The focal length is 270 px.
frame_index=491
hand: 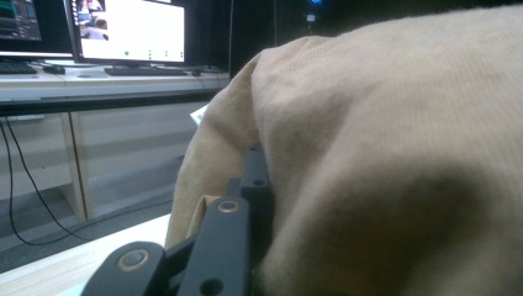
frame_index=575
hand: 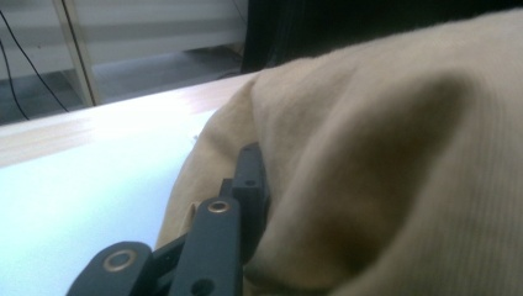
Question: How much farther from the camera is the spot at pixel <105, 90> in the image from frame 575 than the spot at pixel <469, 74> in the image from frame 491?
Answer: 130.3 cm

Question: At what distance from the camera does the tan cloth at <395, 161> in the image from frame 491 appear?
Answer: 5.3 cm

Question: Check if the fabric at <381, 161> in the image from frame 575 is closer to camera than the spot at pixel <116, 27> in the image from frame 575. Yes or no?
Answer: yes

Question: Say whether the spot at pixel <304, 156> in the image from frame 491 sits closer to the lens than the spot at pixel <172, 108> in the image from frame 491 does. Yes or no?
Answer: yes

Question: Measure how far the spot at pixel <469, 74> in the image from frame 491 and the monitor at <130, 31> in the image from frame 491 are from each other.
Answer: 176.0 cm

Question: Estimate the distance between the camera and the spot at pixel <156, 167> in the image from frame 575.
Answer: 26.3 cm

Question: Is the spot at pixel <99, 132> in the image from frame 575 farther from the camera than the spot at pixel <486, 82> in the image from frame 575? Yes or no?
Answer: yes

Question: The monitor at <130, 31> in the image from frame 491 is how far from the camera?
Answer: 149.9 cm

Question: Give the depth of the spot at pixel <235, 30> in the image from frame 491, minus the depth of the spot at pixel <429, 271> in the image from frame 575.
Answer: 161.3 cm

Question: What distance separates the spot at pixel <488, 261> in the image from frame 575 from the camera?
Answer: 4.6 cm

